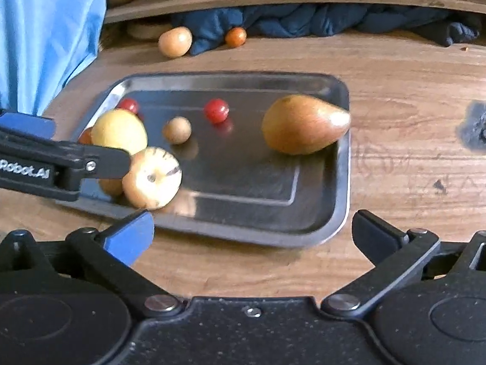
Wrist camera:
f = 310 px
> If I put my fingers on the right side of the cherry tomato near column 215, row 110, from the camera's view, are they between the cherry tomato near column 215, row 110 and the brown pear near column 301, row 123?
[A] no
[B] yes
B
> To centre the dark blue cloth near column 447, row 27, which direction would be productive to pan, left or right?
[A] left
[B] right
B
> If the two objects switched spots, which would shift right in the camera's view, the brown pear or the cherry tomato near column 215, row 110?
[A] the brown pear
[B] the cherry tomato
B
